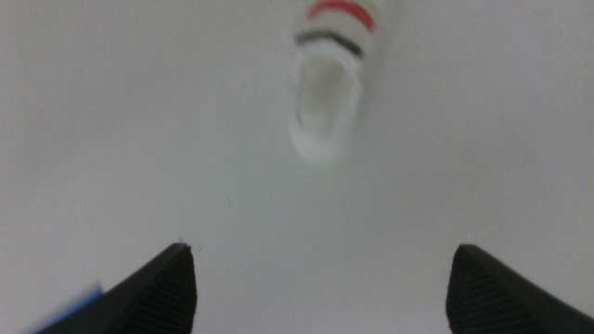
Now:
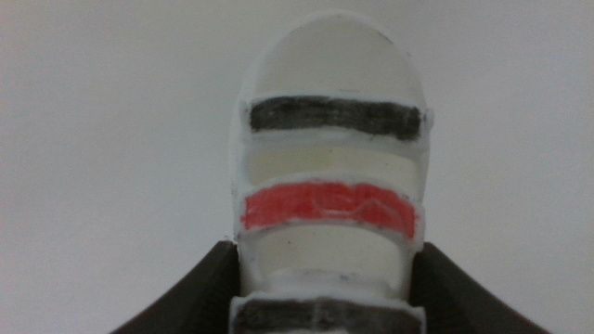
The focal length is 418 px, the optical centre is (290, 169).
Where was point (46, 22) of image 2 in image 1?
[74, 30]
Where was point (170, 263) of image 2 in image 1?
[157, 190]
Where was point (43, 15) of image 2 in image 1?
[71, 25]
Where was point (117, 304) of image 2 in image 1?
[124, 220]
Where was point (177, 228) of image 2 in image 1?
[161, 164]
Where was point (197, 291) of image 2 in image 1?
on the gripper
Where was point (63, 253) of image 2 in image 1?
[90, 186]
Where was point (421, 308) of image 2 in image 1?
on the gripper
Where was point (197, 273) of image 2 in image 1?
on the gripper
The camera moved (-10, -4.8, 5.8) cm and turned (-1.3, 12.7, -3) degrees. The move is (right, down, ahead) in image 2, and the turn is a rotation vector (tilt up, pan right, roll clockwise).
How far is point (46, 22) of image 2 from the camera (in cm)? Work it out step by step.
Same point in image 1: (74, 30)
Lens distortion: small
Without the rotation = (74, 30) rotated by (1.3, -12.7, 3) degrees = (-54, -19)
Shift in x = -54 - 46 = -100 px
Pixels from centre = -54 - 290 = -344 px
Depth = (focal length * move right - pixels from centre * move ahead) / shift = (418 * (-10) - (-344) * 5.8) / (-100) = (-4180 - (-1995.2)) / (-100) = -2184.8 / (-100) = 21.8 cm
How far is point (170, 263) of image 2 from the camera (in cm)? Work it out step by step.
Same point in image 1: (157, 190)
Lens distortion: small
Without the rotation = (157, 190) rotated by (1.3, -12.7, 3) degrees = (45, 172)
Shift in x = 45 - 170 = -125 px
Pixels from centre = 45 - 290 = -245 px
Depth = (focal length * move right - pixels from centre * move ahead) / shift = (418 * (-10) - (-245) * 5.8) / (-125) = (-4180 - (-1421)) / (-125) = -2759 / (-125) = 22.1 cm
